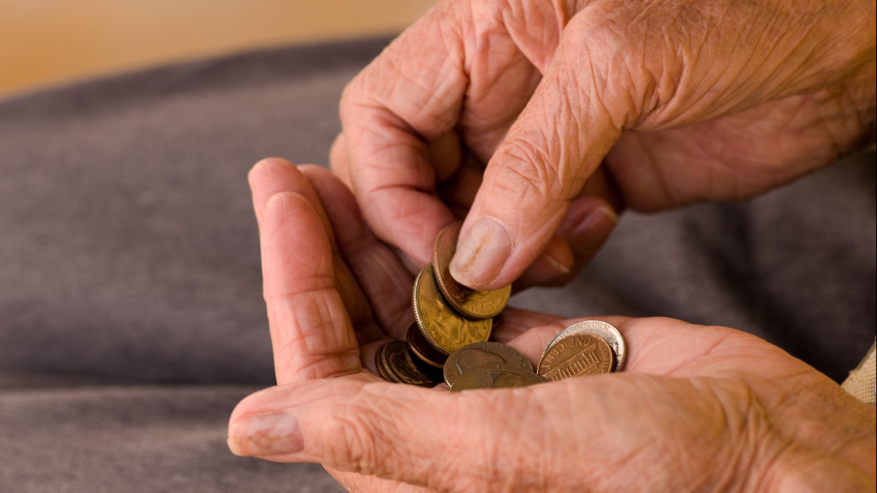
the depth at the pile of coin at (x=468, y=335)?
~24.1 cm
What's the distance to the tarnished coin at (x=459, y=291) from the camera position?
~24.0 cm
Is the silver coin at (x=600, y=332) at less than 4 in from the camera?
no
